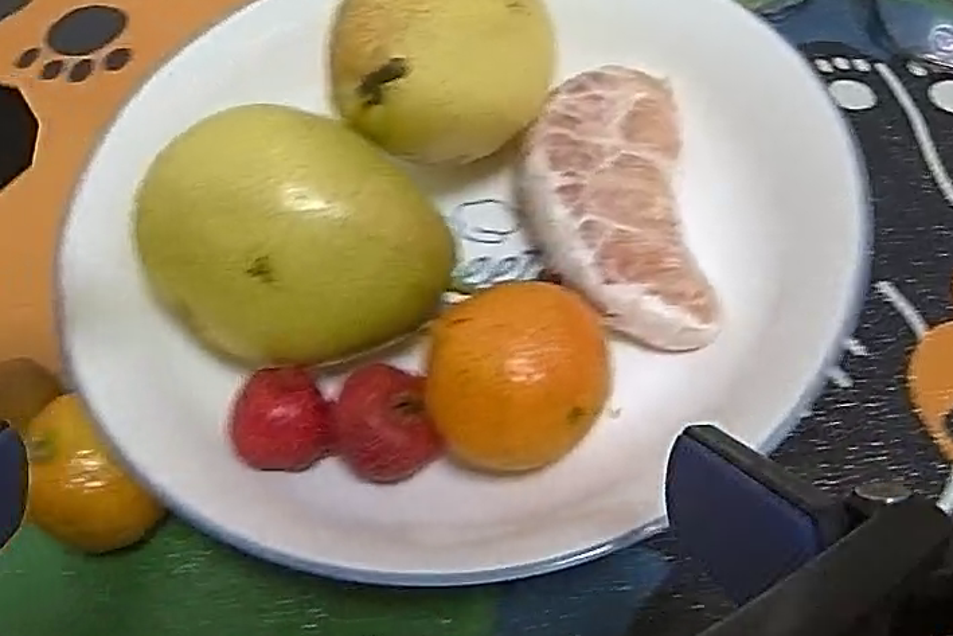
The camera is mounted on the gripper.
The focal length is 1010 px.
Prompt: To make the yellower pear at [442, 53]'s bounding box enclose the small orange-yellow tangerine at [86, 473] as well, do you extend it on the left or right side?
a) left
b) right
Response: a

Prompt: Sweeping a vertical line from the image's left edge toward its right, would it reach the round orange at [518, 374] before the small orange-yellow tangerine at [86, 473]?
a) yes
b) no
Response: b

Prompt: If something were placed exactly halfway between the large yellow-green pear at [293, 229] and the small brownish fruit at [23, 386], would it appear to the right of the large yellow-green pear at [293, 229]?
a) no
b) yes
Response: a

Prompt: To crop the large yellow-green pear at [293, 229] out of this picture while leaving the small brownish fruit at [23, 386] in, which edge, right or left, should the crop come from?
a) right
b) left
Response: a

